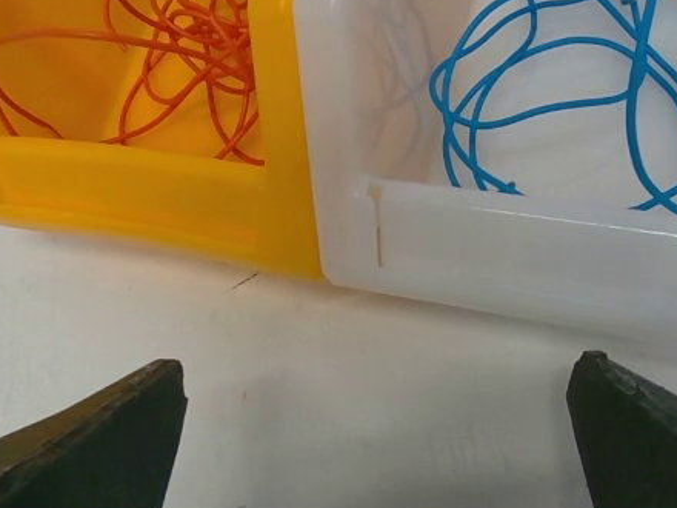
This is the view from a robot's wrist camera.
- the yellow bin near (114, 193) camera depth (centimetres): 18.1
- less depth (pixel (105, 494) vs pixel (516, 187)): pixel (105, 494)
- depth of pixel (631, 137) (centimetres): 17.6
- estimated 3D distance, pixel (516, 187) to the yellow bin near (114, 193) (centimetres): 10.8
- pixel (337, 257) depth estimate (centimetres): 15.0
